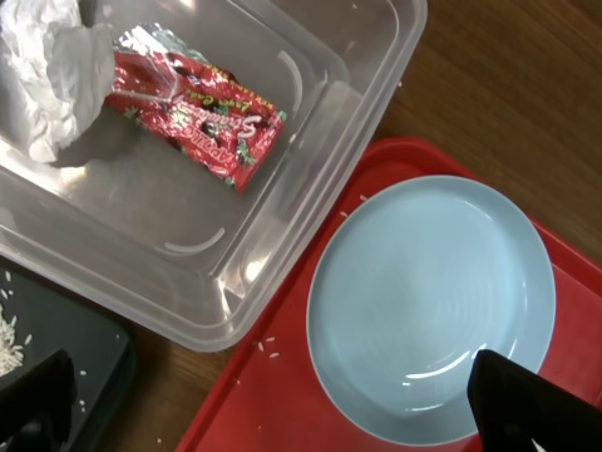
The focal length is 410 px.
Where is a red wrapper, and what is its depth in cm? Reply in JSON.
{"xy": [181, 96], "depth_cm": 23.3}
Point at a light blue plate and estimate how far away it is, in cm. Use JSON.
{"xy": [432, 289], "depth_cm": 29.4}
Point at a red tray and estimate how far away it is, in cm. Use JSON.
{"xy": [267, 412], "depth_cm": 27.7}
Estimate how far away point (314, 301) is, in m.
0.27
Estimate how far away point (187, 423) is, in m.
0.27
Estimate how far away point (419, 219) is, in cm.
28.8
